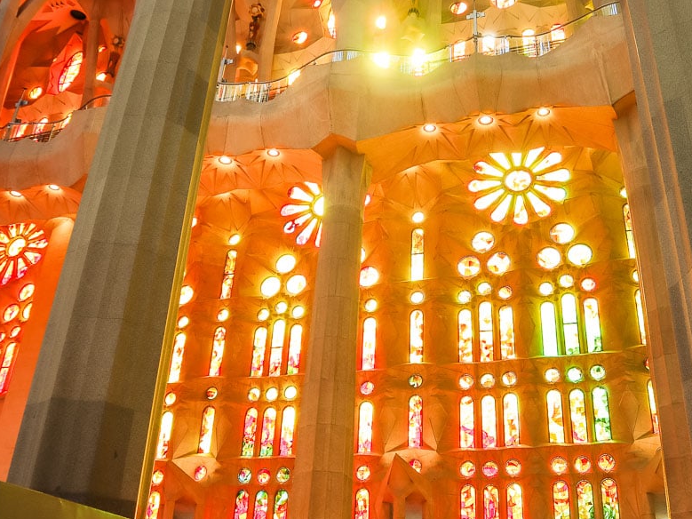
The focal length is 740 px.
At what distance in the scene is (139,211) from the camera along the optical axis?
7602 millimetres

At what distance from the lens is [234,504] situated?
1994 centimetres

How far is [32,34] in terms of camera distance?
27767mm

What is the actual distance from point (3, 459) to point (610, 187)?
16860mm

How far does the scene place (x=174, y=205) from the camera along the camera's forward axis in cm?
793

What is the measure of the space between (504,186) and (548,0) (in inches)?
235

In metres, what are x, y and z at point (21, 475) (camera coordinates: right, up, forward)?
(-2.68, -1.78, 6.46)

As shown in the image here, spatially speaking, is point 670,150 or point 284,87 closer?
point 670,150

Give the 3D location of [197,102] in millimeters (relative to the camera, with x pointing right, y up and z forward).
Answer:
(-1688, 1799, 8544)

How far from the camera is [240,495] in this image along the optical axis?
2003 centimetres

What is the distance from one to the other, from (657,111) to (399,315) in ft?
46.7

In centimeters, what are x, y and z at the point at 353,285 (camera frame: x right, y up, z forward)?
(15, -50, 1449)

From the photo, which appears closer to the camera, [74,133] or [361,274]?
[74,133]

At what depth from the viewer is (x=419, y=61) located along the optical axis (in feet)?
53.3

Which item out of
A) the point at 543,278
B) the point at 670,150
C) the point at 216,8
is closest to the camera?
the point at 670,150

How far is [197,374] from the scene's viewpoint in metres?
21.7

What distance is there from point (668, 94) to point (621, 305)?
13237 mm

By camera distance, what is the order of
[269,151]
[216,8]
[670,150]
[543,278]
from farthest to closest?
[543,278] → [269,151] → [216,8] → [670,150]

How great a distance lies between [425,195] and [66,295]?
598 inches

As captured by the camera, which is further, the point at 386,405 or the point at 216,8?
the point at 386,405

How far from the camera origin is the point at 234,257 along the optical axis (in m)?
23.5

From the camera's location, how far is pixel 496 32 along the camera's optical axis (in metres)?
21.7

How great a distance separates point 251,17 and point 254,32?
52 cm
